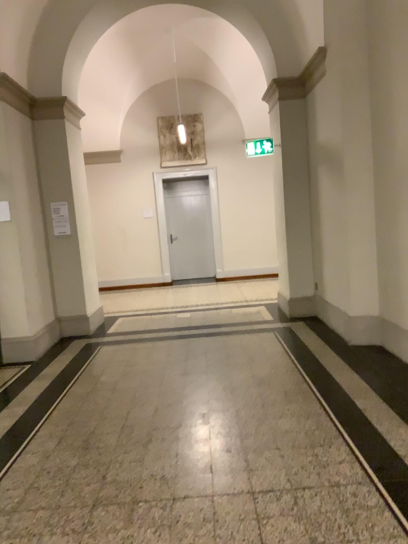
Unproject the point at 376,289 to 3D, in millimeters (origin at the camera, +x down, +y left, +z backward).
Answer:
(226, -1703, -4457)

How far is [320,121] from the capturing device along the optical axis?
493 cm

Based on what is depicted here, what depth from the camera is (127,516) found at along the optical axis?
2168 millimetres

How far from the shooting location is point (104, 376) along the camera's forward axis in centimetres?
418

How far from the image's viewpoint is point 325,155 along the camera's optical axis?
15.8ft

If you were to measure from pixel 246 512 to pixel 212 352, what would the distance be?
8.39 ft

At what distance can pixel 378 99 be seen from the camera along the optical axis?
4.03m

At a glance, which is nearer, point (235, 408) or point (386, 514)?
point (386, 514)

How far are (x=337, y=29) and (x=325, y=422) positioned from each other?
11.9 ft

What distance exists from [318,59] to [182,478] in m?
4.43

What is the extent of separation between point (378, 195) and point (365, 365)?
5.19 ft

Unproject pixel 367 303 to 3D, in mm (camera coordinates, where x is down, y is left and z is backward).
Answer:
(381, -1655, -4555)

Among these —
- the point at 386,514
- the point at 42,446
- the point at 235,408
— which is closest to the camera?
the point at 386,514

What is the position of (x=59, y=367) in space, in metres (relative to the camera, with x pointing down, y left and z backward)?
(1.01, 1.43, -4.50)

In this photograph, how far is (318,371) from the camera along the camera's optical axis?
388 cm

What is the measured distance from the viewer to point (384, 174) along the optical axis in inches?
160

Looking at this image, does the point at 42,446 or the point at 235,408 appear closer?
the point at 42,446

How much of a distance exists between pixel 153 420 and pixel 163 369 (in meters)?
1.09

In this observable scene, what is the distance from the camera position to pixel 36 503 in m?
2.31

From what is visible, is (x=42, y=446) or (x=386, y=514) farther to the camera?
(x=42, y=446)

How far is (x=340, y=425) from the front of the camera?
2.91 metres

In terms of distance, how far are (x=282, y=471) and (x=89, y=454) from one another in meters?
1.17

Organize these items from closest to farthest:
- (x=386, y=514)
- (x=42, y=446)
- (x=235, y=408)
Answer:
1. (x=386, y=514)
2. (x=42, y=446)
3. (x=235, y=408)
